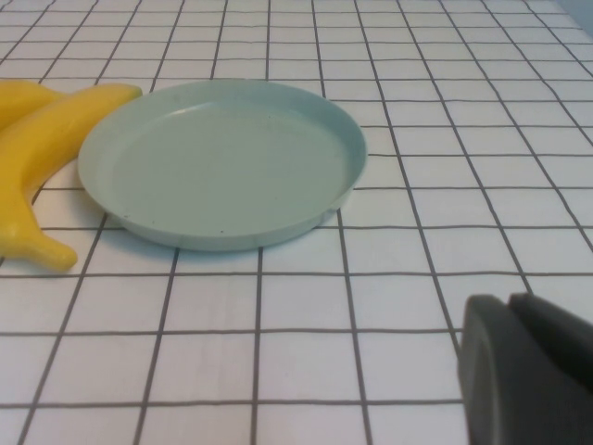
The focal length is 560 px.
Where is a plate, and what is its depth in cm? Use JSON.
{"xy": [210, 164], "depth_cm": 39.0}
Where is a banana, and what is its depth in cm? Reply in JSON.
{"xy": [44, 141], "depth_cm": 36.4}
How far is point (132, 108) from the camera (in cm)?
41.3
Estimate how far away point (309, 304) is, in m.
0.296
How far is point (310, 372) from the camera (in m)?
0.264
